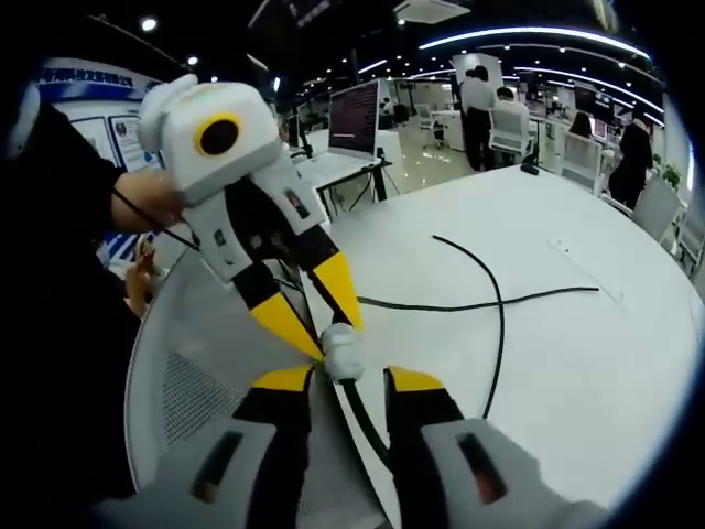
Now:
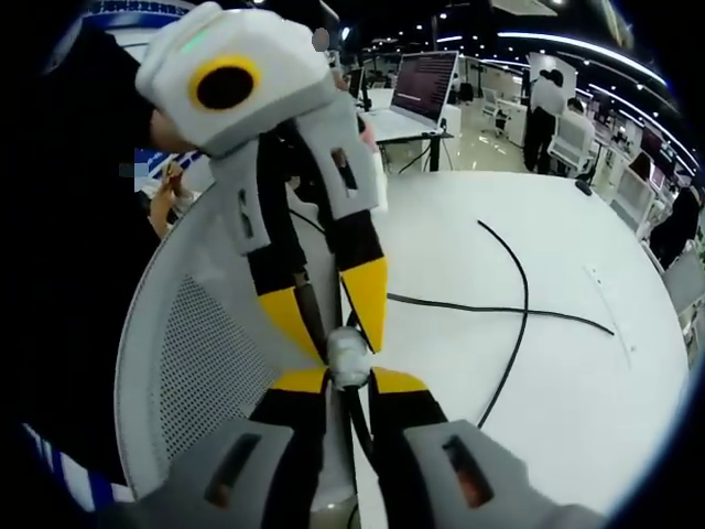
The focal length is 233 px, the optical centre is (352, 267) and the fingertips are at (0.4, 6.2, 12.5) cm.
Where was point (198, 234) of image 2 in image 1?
[174, 310]
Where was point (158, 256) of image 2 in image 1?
[141, 335]
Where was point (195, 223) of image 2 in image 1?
[170, 300]
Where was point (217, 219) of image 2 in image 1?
[188, 293]
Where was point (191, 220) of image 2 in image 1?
[166, 296]
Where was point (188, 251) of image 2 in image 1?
[168, 328]
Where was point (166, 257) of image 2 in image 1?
[149, 336]
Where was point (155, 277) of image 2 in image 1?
[143, 356]
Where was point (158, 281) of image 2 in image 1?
[146, 360]
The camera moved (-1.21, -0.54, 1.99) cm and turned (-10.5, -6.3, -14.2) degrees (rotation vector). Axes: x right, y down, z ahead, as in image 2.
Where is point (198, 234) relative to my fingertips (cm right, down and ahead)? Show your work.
Same point in image 1: (174, 310)
Lens distortion: too large to triangulate
Estimated depth ≈ 21.5 cm
Right of the camera ≈ -16.9 cm
Down from the camera ≈ -3.6 cm
From the fingertips = (right, down, depth) - fingertips = (-16.9, -3.6, 21.5) - (0.4, 6.2, 12.5) = (-17.3, -9.8, 9.0) cm
Between the fingers? no
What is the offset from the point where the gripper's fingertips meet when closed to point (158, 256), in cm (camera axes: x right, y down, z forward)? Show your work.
Same point in image 1: (141, 335)
Lens distortion: too large to triangulate
Estimated depth ≈ 15.8 cm
Right of the camera ≈ -17.8 cm
Down from the camera ≈ -1.0 cm
From the fingertips = (right, down, depth) - fingertips = (-17.8, -1.0, 15.8) - (0.4, 6.2, 12.5) = (-18.2, -7.2, 3.3) cm
Between the fingers? no
